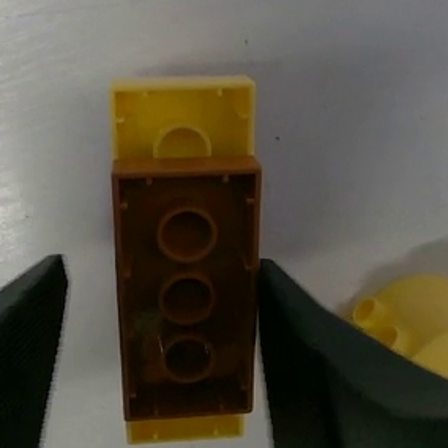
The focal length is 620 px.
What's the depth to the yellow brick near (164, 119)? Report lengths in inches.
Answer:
5.1 in
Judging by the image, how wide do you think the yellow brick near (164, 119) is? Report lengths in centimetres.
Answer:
1.7 cm
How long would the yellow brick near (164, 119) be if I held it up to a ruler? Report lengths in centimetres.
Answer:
3.0 cm
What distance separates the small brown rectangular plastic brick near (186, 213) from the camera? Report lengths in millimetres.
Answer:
130 mm
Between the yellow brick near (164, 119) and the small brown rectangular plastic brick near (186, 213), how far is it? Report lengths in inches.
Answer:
0.8 in
